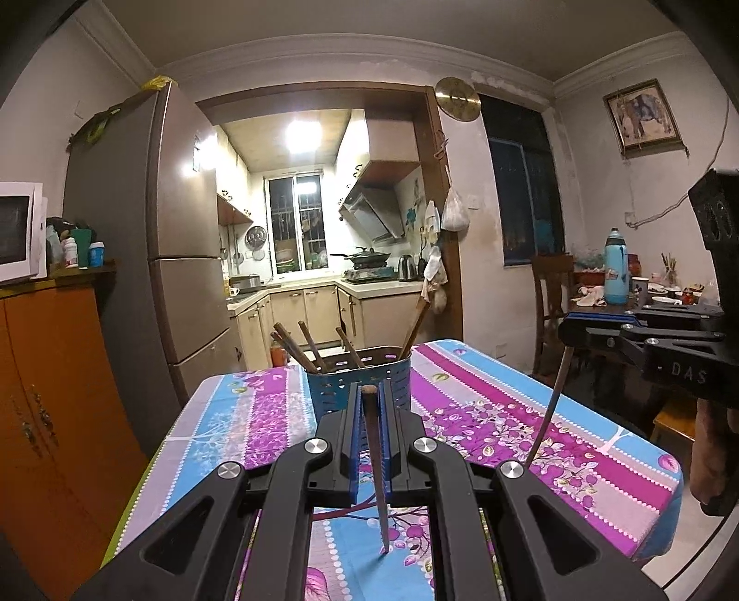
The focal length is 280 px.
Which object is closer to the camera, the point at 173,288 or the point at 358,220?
the point at 173,288

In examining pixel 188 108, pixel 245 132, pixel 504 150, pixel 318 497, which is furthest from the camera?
pixel 245 132

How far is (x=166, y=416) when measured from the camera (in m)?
0.784

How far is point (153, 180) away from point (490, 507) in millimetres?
1066

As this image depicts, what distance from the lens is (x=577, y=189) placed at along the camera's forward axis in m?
1.763

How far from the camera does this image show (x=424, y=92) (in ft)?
4.559

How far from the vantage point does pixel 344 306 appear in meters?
2.576

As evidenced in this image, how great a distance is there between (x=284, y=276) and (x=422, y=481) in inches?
146.26

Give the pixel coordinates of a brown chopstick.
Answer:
(377, 467)

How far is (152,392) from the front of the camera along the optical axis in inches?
30.01

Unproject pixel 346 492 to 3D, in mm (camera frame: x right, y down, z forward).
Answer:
(-6, 48, 66)

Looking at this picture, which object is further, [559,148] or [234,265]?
[234,265]

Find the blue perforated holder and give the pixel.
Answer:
[360,377]

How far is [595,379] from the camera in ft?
4.729

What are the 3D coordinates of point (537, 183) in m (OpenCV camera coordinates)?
(1.343, -1.041, 1.799)

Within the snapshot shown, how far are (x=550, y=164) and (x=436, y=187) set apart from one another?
1.241 metres

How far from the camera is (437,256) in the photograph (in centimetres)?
167.8

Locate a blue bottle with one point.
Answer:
(617, 268)

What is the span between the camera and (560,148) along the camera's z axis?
1.720m

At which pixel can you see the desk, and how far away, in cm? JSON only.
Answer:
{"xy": [531, 412], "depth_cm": 42.4}

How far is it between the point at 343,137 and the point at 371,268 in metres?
1.423
